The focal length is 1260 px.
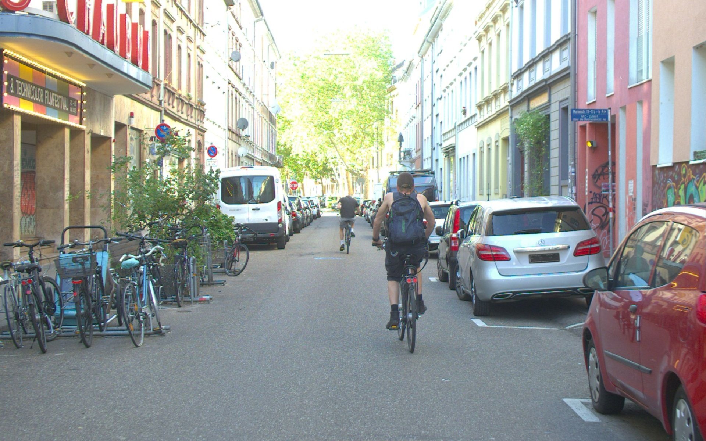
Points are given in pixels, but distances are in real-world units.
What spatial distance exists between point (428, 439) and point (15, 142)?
1705 cm

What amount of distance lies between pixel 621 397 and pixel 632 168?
17.6 meters

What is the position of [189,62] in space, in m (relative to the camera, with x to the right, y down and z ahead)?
(-6.21, -5.87, 48.42)

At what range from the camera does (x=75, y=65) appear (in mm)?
25761

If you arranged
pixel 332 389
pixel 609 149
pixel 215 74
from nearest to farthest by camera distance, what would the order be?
pixel 332 389 → pixel 609 149 → pixel 215 74

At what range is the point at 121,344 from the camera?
44.2 feet

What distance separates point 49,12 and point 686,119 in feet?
36.3

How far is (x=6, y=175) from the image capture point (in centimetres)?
2182

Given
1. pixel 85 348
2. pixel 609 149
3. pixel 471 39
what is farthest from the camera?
pixel 471 39

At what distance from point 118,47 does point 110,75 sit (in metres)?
1.08

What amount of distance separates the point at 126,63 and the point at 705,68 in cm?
1260

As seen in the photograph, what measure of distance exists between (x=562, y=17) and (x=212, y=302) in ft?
64.9

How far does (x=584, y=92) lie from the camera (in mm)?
30318

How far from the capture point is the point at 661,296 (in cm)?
735

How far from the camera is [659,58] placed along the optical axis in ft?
78.5

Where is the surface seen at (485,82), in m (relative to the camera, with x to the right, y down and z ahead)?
(5.85, -5.79, 54.75)

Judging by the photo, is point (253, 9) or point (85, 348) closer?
point (85, 348)

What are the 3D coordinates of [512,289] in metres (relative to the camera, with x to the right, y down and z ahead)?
(2.09, 0.94, 16.22)

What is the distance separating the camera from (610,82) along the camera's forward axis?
27.8 meters

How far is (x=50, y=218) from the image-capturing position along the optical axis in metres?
27.7

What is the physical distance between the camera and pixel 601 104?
28777 millimetres

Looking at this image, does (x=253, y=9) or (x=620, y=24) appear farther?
(x=253, y=9)
